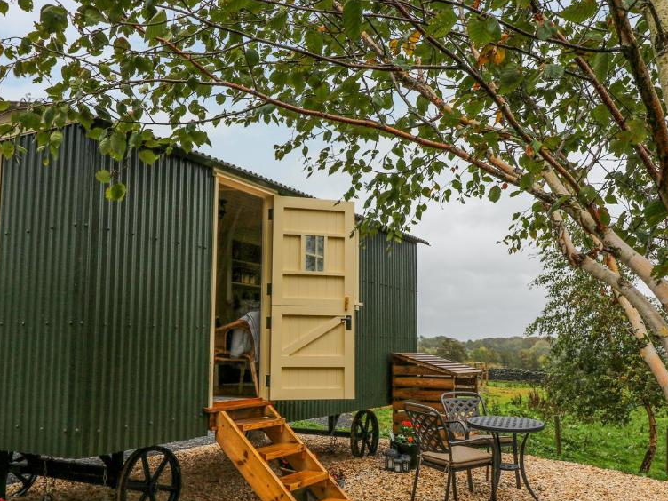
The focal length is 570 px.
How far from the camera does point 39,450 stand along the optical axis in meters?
3.97

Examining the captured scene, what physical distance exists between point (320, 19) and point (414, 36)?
1.68 ft

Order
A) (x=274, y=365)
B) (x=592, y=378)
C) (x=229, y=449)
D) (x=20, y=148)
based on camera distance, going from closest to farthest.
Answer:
1. (x=20, y=148)
2. (x=229, y=449)
3. (x=274, y=365)
4. (x=592, y=378)

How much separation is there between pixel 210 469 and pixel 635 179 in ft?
18.4

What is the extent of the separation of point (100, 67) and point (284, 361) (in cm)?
387

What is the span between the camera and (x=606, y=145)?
270 centimetres

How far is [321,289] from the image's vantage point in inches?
234

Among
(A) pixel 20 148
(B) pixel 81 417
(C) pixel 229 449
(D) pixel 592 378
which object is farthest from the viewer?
(D) pixel 592 378

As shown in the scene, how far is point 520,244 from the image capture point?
17.6 feet

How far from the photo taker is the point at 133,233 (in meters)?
4.51

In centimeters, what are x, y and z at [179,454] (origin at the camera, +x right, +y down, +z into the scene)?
(-217, 287, 778)

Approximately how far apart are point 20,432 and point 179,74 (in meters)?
3.03

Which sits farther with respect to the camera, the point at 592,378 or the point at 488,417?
the point at 592,378

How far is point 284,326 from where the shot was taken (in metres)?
5.70

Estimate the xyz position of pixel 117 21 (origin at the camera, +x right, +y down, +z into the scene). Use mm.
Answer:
(-838, -882, 2201)

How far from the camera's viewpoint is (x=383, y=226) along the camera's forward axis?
188 inches

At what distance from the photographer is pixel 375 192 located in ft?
14.0

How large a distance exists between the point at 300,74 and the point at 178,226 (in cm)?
283

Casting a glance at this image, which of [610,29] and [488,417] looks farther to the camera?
[488,417]

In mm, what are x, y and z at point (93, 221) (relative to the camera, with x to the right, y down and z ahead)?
(-1796, -214, 4177)

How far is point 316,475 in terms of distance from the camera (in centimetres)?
488

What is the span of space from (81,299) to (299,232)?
2466mm

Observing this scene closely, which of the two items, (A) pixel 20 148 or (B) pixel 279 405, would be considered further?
(B) pixel 279 405
